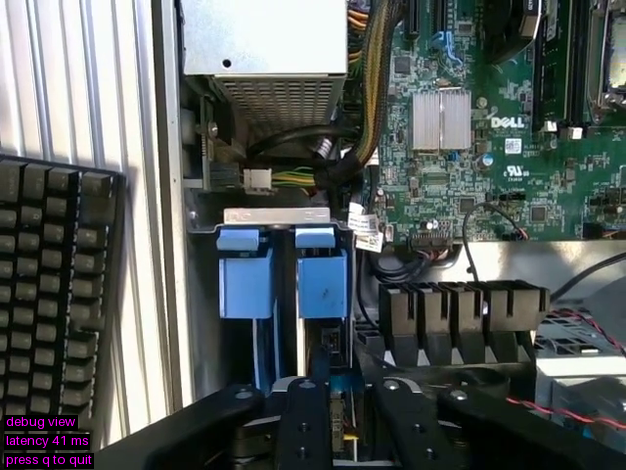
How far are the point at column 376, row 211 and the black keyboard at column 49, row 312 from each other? approximately 26.0 cm
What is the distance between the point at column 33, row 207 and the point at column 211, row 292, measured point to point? approximately 19.5 cm
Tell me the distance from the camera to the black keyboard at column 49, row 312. approximately 28.8 cm
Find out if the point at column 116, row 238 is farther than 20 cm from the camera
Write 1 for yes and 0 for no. 1
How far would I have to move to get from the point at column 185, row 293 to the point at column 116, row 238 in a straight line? approximately 18.9 cm
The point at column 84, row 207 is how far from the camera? approximately 28.6 cm
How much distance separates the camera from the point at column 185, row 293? approximately 15.0 cm
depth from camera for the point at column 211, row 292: approximately 17.8 cm
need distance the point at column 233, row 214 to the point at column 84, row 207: approximately 18.6 cm
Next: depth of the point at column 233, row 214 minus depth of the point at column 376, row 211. approximately -13.3 cm
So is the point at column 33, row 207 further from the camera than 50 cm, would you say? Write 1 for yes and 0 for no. 0
